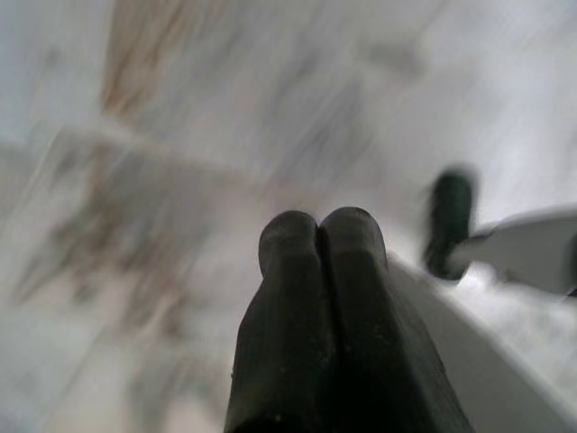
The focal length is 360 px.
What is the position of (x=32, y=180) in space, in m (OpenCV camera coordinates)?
(-0.408, -0.063, 0.571)

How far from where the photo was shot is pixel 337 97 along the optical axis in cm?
56.3

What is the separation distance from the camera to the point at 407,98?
56.4cm

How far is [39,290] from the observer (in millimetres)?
603

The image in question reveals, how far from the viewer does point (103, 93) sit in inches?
21.80

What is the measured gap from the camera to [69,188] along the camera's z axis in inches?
22.73

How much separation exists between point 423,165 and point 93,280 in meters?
0.576

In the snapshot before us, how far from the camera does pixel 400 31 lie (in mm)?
543

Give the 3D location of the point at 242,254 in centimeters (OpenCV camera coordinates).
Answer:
(-8.0, 5.7, 60.7)

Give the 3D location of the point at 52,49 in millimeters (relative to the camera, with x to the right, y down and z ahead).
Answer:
(-355, -257, 537)

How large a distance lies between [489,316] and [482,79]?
390mm

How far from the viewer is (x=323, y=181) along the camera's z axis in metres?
0.586

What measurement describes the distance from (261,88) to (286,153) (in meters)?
0.106

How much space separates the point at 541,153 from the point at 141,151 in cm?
64.0

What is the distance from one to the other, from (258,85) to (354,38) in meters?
0.162

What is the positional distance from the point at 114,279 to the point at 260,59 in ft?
1.404

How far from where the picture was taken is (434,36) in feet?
1.791

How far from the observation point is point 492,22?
21.37 inches
